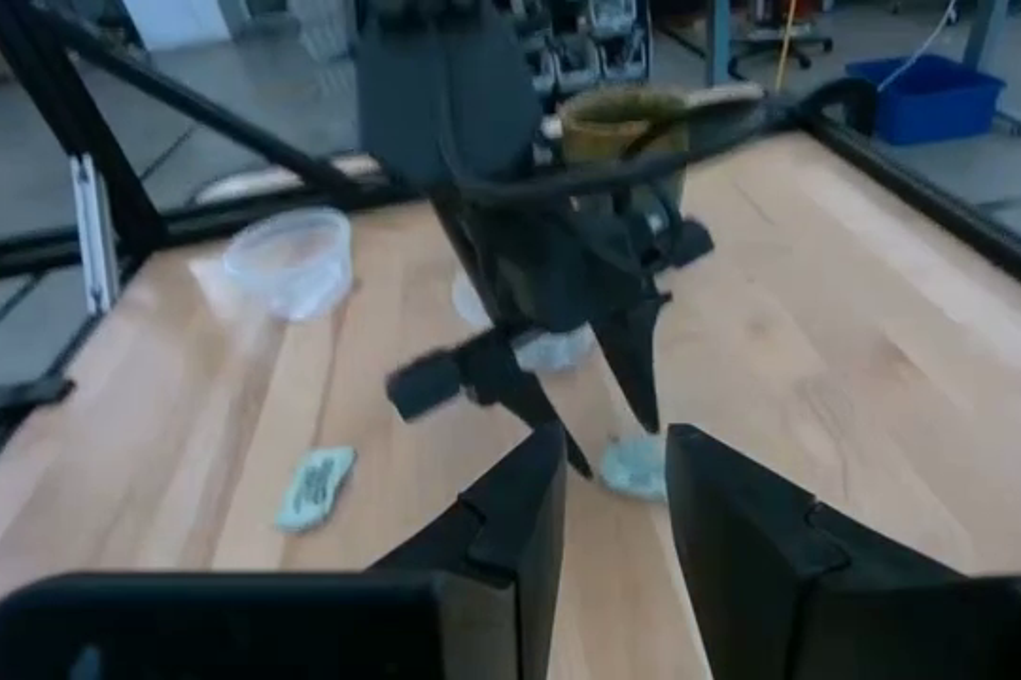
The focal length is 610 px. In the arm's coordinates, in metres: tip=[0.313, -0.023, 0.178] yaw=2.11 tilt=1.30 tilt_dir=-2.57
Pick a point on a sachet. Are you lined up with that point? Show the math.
Sachet: at (634, 465)
Spot straight below the gripper: below the picture
Offset right in the picture ~ 0.008 m
Offset up in the picture ~ 0.157 m
Picture right, in the arm's axes = (cos(yaw), sin(yaw)) = (cos(2.11), sin(2.11)) = (-0.513, 0.858)
Picture up, in the arm's axes = (-sin(yaw), cos(yaw)) = (-0.858, -0.513)
Move = offset right * picture right + offset up * picture up = 0.008 * (-0.513, 0.858) + 0.157 * (-0.858, -0.513) = (-0.139, -0.074) m
Goal = tip + move = (0.313, -0.023) + (-0.139, -0.074) = (0.174, -0.097) m
Distance to move = sqrt((-0.139)**2 + (-0.074)**2) = 0.157 m
Lined up (within 0.02 m)? 0.157 >= 0.02, so no
